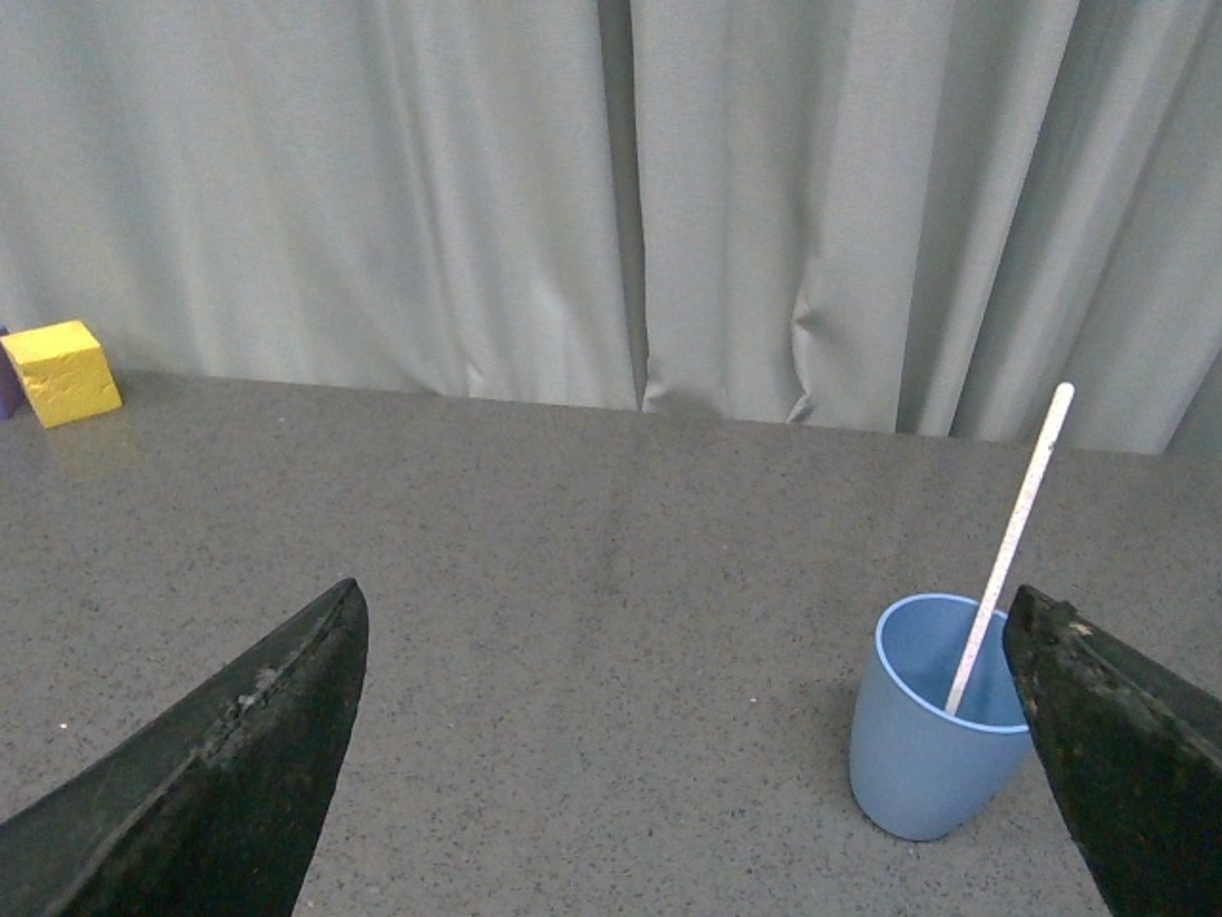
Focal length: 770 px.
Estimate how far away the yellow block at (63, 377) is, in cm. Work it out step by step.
Actual size ≈ 8.1 cm
Edges: (45, 327), (80, 420)
Apparent size = √((80 - 45)² + (420 - 327)²) = 99 px
Depth = focal length · actual size / apparent size = 770 · 8.1 / 99 = 63.0 cm
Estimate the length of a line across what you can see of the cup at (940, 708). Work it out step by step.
Actual size ≈ 11.3 cm
Edges: (940, 595), (940, 837)
Apparent size = 837 - 595 = 242 px
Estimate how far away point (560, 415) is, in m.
0.706
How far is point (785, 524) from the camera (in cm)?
58.4
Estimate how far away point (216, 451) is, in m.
0.617
